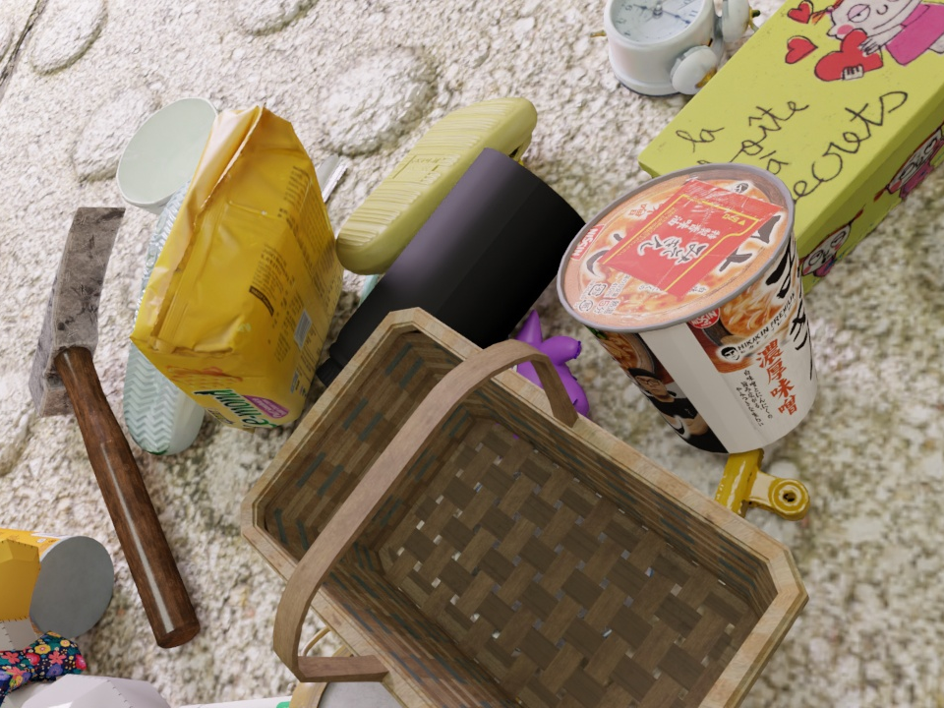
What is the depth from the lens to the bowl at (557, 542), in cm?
51.4
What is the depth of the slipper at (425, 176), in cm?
64.7
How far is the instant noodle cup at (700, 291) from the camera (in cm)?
49.1
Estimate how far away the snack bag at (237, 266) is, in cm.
60.4
